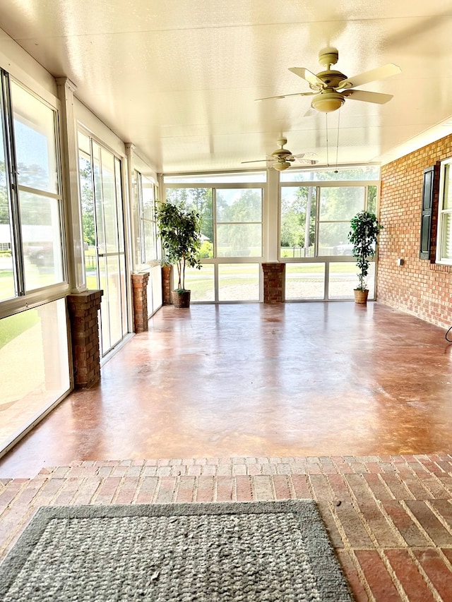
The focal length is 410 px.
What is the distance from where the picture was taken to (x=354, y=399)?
12.1 ft

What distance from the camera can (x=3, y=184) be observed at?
286cm

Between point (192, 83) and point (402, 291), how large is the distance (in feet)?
19.5

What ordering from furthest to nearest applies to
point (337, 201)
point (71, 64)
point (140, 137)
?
point (337, 201), point (140, 137), point (71, 64)

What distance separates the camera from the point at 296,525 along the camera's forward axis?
1.81m

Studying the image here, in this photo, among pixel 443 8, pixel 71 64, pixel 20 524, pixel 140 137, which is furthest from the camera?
pixel 140 137

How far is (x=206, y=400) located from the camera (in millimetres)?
3707

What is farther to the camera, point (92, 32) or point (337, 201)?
point (337, 201)

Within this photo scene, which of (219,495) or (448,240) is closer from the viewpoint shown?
(219,495)

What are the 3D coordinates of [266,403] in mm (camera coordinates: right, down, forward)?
(357, 901, 3629)

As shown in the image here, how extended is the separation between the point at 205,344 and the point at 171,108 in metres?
3.00

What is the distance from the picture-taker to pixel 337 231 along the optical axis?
9.38 metres

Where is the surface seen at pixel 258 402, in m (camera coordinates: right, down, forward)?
(0.28, 0.90, 3.65)

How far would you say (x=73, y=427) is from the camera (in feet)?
10.6

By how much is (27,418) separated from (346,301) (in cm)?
761

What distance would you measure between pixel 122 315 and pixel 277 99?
356 centimetres

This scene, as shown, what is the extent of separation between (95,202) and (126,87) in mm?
1389

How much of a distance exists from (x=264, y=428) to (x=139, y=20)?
302 cm

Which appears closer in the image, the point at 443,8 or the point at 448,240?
the point at 443,8

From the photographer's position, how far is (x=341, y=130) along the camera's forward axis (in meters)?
6.05

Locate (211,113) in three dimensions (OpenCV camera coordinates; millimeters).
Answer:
(-172, -2235, 4906)

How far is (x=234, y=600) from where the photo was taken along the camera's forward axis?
1420 millimetres

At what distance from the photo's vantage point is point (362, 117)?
5316 mm
